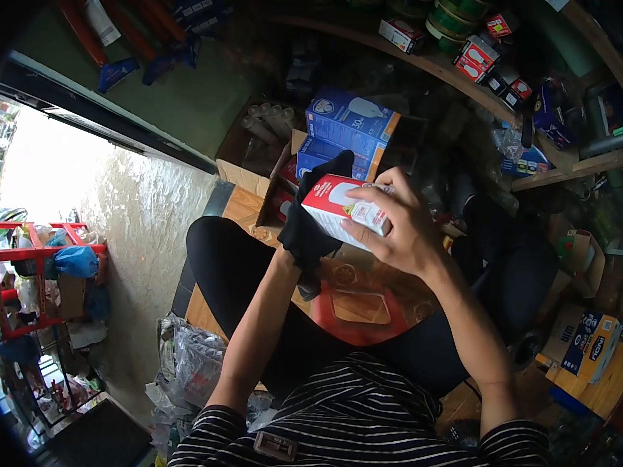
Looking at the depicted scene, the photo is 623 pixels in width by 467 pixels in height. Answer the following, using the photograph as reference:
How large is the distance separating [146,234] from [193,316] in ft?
1.697

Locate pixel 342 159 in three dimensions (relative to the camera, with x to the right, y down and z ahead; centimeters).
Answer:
(5.2, -12.9, 40.1)

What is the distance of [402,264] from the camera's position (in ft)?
0.902

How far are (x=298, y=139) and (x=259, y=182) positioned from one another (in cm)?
20.9

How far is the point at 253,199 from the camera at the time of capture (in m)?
0.993

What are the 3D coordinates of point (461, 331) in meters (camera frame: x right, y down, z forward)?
(0.206, 0.137, 0.265)

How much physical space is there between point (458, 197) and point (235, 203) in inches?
34.30

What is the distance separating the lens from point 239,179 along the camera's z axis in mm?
817

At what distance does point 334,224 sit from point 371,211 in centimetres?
6.0

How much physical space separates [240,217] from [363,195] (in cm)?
82.7

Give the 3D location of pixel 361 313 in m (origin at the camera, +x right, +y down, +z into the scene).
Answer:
(0.205, 0.336, 0.948)

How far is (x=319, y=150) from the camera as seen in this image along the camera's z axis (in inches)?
22.37

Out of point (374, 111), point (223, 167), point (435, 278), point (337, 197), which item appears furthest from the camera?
point (223, 167)

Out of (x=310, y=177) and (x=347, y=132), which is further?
(x=347, y=132)

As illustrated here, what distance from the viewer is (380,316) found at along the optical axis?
951 mm

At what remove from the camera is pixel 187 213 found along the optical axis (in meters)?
1.065

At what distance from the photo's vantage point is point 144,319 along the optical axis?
3.673ft

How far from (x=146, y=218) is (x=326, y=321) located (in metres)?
1.131

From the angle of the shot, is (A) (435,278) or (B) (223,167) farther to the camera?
(B) (223,167)

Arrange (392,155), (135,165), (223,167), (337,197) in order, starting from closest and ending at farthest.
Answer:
1. (337,197)
2. (392,155)
3. (223,167)
4. (135,165)

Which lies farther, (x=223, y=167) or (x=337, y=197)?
(x=223, y=167)

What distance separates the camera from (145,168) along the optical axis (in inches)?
43.81

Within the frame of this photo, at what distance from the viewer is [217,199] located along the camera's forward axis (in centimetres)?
101.5
